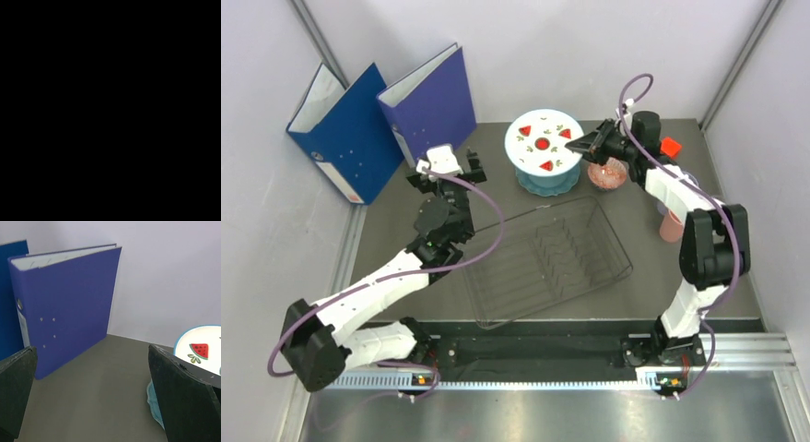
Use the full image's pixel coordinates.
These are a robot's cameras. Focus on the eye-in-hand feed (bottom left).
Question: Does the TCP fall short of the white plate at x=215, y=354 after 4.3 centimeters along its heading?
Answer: yes

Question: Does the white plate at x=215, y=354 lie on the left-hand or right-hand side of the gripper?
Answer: right

